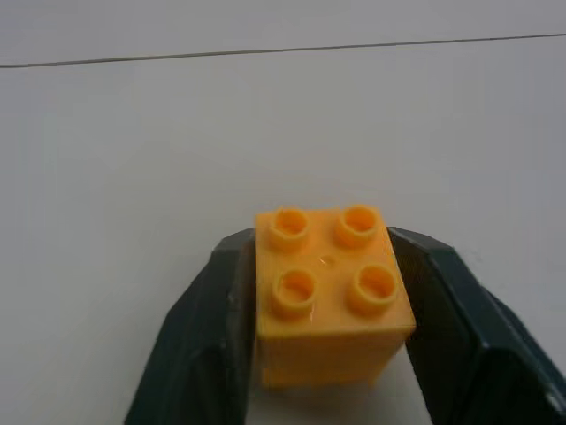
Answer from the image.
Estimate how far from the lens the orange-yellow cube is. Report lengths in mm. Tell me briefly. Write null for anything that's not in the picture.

Its depth is about 75 millimeters.

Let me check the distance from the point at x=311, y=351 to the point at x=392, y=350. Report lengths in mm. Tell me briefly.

About 18 millimeters.

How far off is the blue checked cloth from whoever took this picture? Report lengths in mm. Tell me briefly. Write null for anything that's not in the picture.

null

